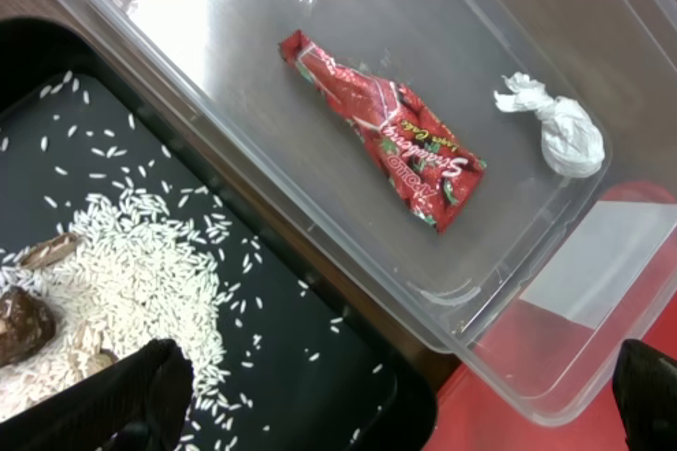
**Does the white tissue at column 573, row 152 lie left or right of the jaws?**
right

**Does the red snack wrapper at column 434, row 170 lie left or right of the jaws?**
right

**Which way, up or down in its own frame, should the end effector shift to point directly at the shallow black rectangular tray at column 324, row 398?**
down

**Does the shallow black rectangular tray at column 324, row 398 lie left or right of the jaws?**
left

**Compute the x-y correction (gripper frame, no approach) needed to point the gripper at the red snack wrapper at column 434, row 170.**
right 0.7 inches, down 0.9 inches

